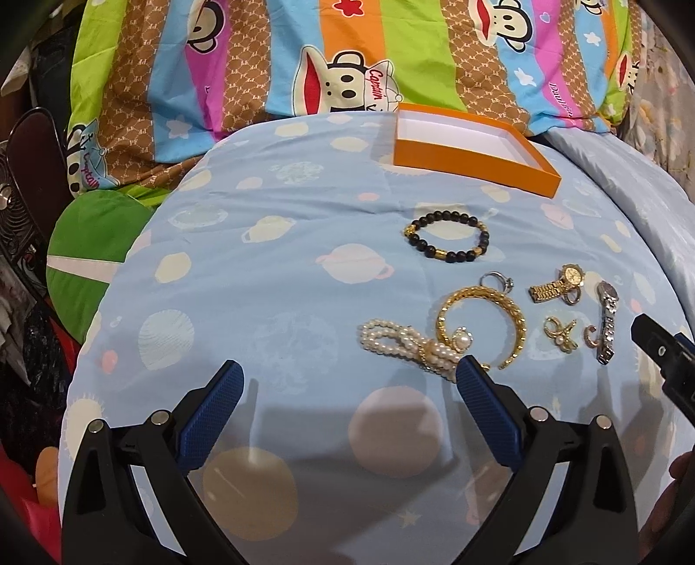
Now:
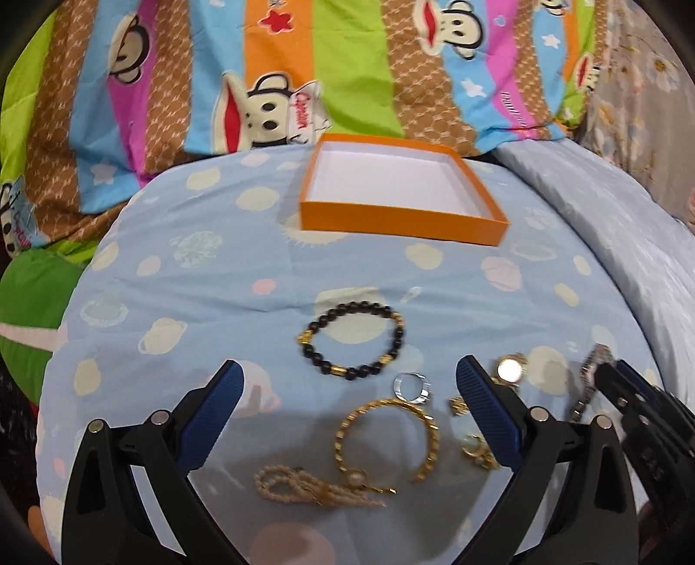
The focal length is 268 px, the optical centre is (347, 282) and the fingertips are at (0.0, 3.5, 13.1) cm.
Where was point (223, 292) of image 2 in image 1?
[331, 198]
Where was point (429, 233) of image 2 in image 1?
[498, 179]
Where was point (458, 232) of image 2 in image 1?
[521, 181]
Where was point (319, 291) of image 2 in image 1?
[417, 201]
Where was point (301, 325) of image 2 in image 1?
[404, 224]
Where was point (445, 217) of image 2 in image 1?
[511, 165]
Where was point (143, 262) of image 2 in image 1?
[242, 181]
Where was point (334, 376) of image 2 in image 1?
[436, 259]
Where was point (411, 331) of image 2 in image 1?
[493, 237]
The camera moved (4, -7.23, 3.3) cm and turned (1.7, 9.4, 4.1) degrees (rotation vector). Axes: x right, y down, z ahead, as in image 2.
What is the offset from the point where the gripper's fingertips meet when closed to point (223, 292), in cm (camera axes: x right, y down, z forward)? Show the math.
Match in image 1: (331, 198)
Lens distortion: small
Corrected for the turn = (331, 198) rotated by (-1.7, -9.4, -4.1) degrees = (281, 208)
Disparity in y = 208 - 292 = -84 px
Pixels from centre = 208 - 282 = -74 px
Depth = (focal length × move down - pixels from centre × move ahead) / disparity = (268 × (-7.23) - (-74) × 3.3) / (-84) = (-1937.64 - (-244.2)) / (-84) = -1693.44 / (-84) = 20.2 cm
Right of the camera ≈ -10.1 cm
Down from the camera ≈ 0.8 cm
Offset = (right, down, depth) - fingertips = (-10.1, 0.8, 20.2) - (0.0, 3.5, 13.1) = (-10.1, -2.7, 7.1) cm
Is that point where the fingertips would close? no
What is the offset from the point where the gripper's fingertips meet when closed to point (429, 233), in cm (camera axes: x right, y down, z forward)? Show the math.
Match in image 1: (498, 179)
Lens distortion: too large to triangulate
Depth ≈ 24.3 cm
Right of the camera ≈ 7.9 cm
Down from the camera ≈ -4.6 cm
Offset = (right, down, depth) - fingertips = (7.9, -4.6, 24.3) - (0.0, 3.5, 13.1) = (7.9, -8.1, 11.2) cm
Is that point where the fingertips would close? no
